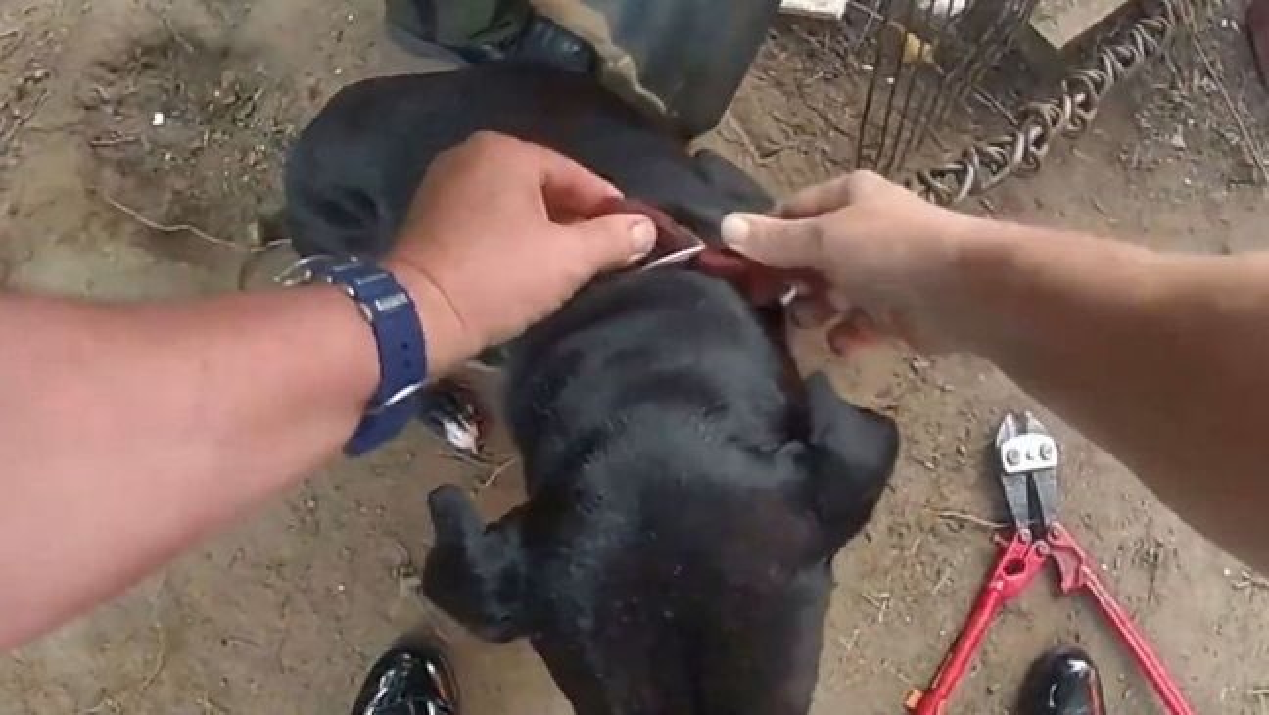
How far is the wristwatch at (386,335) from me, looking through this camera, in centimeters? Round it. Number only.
98
